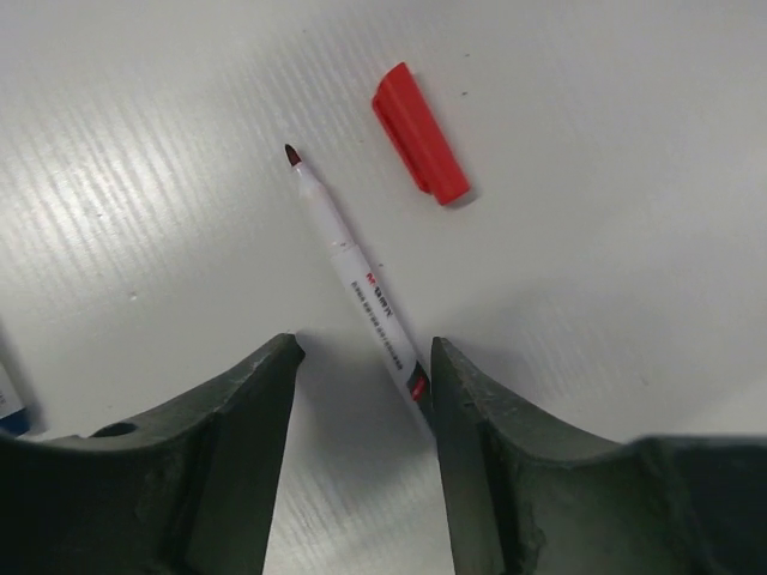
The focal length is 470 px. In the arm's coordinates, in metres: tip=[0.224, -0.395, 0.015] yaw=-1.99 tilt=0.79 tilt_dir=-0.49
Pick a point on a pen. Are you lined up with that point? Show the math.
Pen: at (357, 278)
Spot straight below the gripper: (385, 348)
Error right in the picture ≈ -0.009 m
Error up in the picture ≈ 0.022 m
Picture right, in the arm's axes = (cos(yaw), sin(yaw)) = (cos(-1.99), sin(-1.99)) = (-0.407, -0.913)
Picture up, in the arm's axes = (-sin(yaw), cos(yaw)) = (0.913, -0.407)
Move = error right × picture right + error up × picture up = -0.009 × (-0.407, -0.913) + 0.022 × (0.913, -0.407) = (0.024, -0.001) m
Goal = tip + move = (0.224, -0.395) + (0.024, -0.001) = (0.248, -0.396) m
Length of the move = √(0.024² + (-0.001)²) = 0.024 m
Lined up (within 0.02 m)? 0.024 ≥ 0.02, so no
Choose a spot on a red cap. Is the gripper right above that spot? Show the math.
Red cap: at (400, 107)
Spot straight below the gripper: (385, 348)
Error right in the picture ≈ 0.004 m
Error up in the picture ≈ 0.072 m
Picture right, in the arm's axes = (cos(yaw), sin(yaw)) = (cos(-1.99), sin(-1.99)) = (-0.407, -0.913)
Picture up, in the arm's axes = (-sin(yaw), cos(yaw)) = (0.913, -0.407)
Move = error right × picture right + error up × picture up = 0.004 × (-0.407, -0.913) + 0.072 × (0.913, -0.407) = (0.064, -0.033) m
Goal = tip + move = (0.224, -0.395) + (0.064, -0.033) = (0.288, -0.428) m
Length of the move = √(0.064² + (-0.033)²) = 0.072 m
Lined up (within 0.02 m)? 0.072 ≥ 0.02, so no
